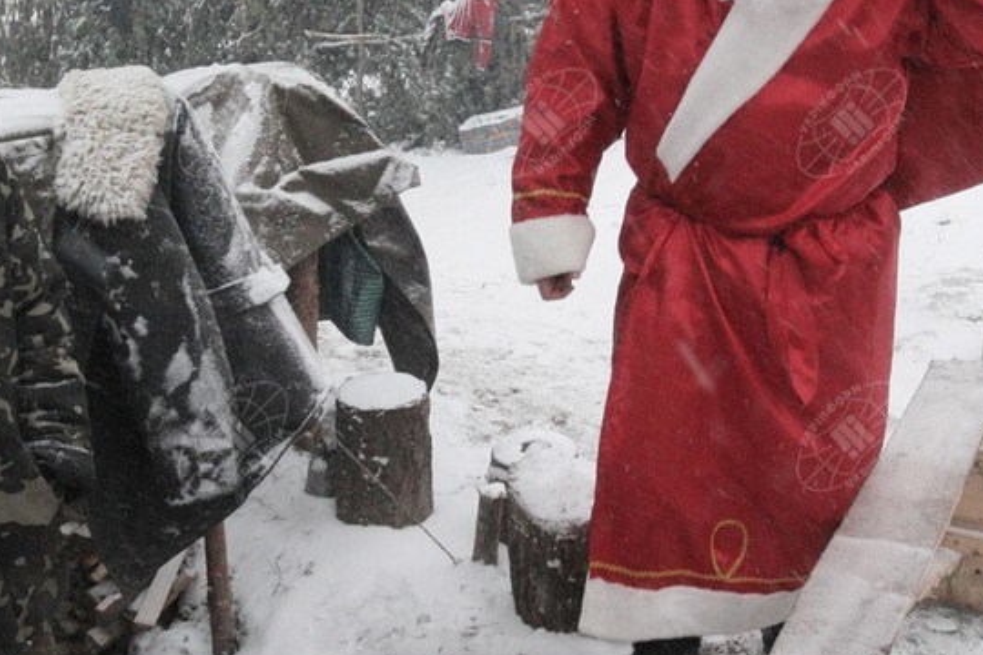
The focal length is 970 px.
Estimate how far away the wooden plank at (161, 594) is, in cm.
329.9
